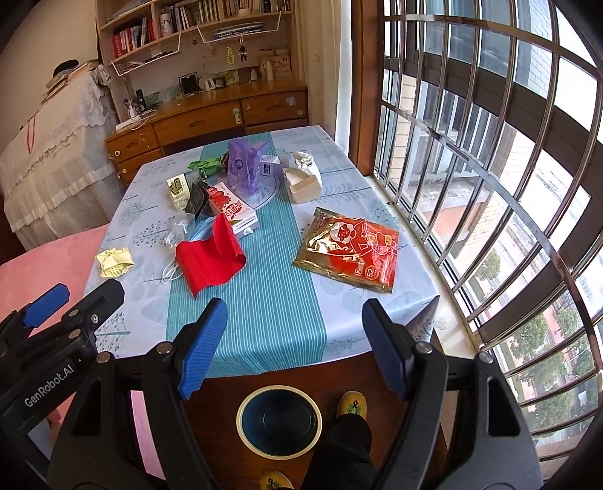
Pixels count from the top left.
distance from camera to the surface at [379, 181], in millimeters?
The depth is 1037 millimeters.
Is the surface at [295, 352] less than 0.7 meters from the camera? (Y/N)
Y
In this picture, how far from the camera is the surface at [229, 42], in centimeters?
About 91.4 centimeters.
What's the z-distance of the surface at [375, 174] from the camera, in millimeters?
The depth is 1062 millimeters.
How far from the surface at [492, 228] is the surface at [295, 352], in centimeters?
They're about 57.7 centimeters apart.
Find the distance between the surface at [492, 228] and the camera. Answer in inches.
That's 17.8 inches.
